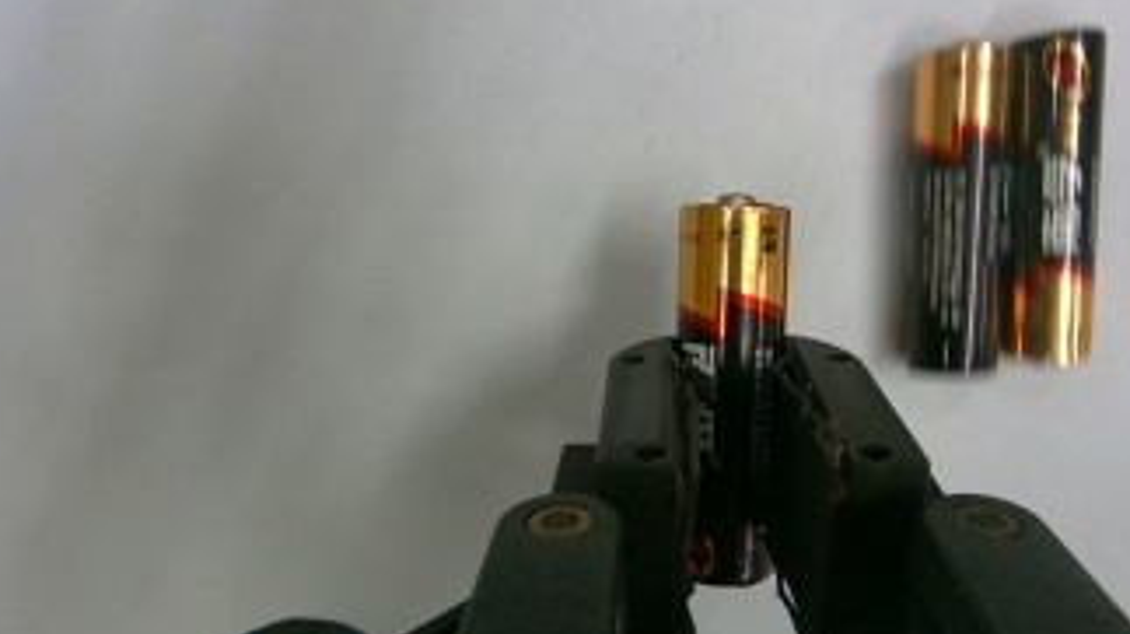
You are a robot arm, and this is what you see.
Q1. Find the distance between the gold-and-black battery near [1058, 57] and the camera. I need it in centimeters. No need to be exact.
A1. 11

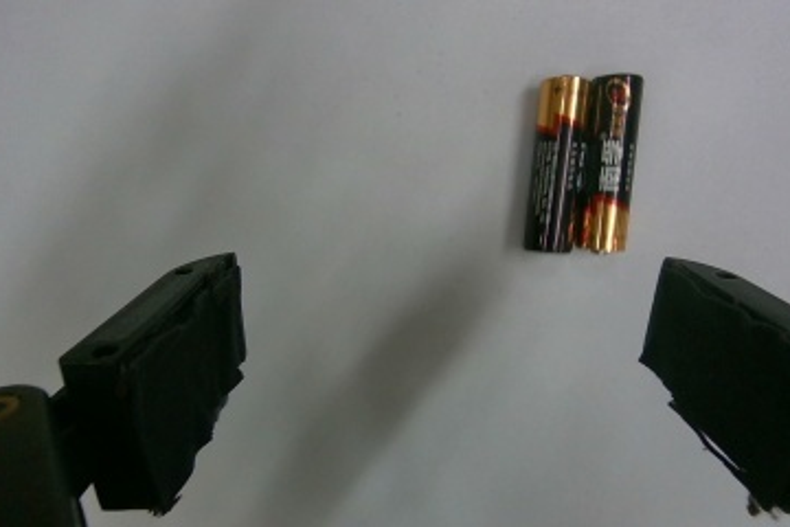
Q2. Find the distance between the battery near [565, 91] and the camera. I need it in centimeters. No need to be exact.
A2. 13

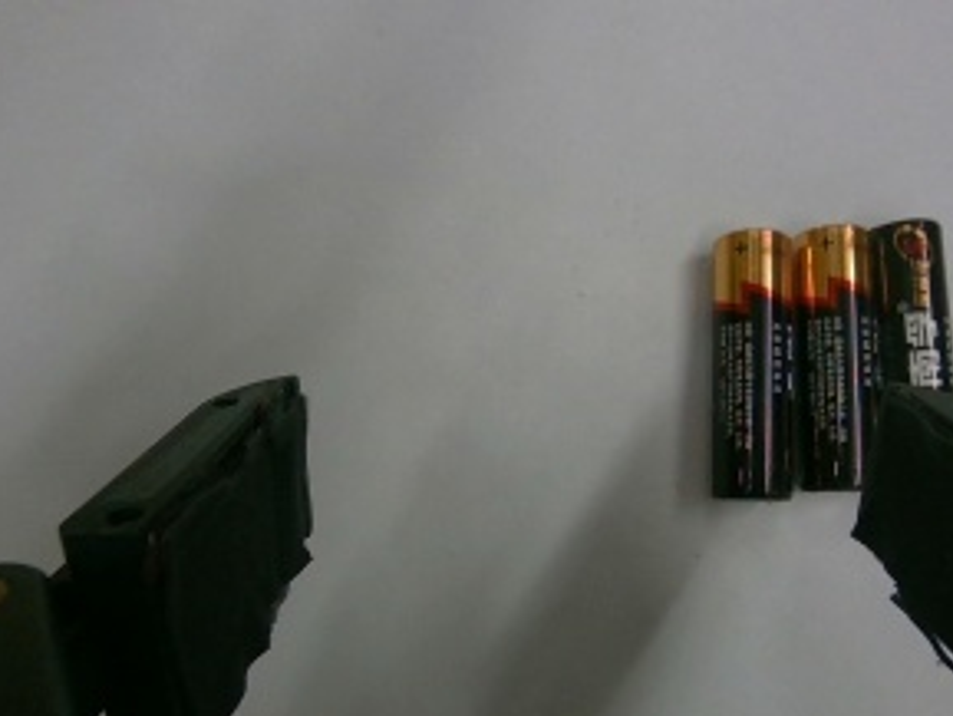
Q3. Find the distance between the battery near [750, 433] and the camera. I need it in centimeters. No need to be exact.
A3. 13

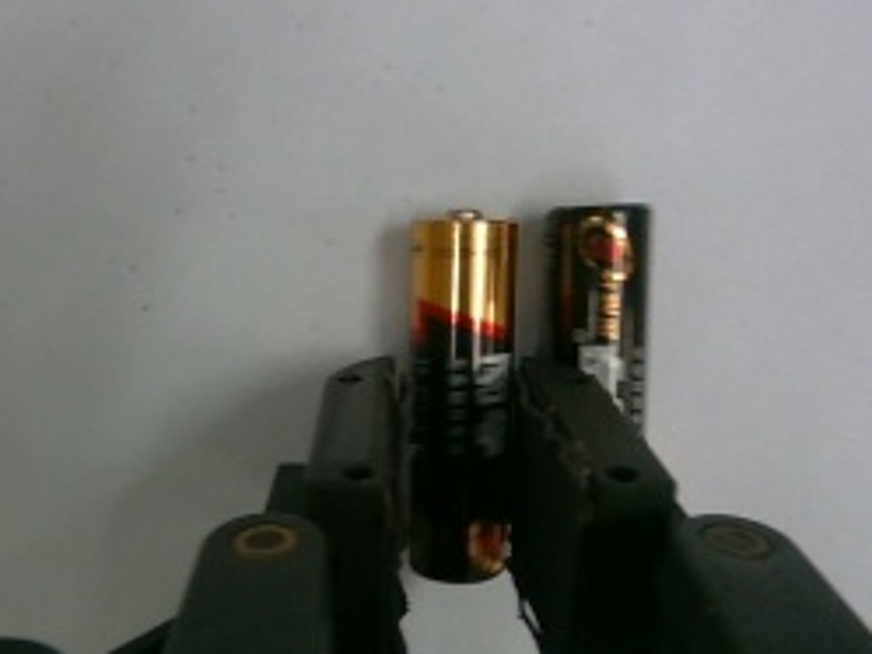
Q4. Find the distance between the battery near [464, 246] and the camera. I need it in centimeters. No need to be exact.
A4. 9

